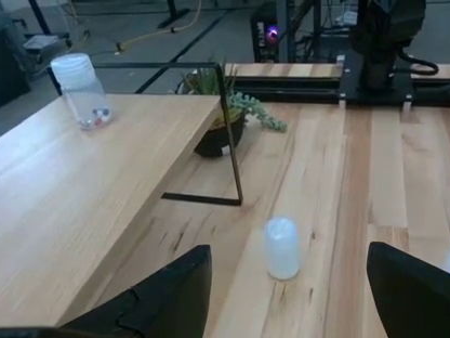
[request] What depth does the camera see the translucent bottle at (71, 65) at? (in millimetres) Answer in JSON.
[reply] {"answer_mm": 303}
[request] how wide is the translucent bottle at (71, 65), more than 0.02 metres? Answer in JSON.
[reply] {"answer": true}
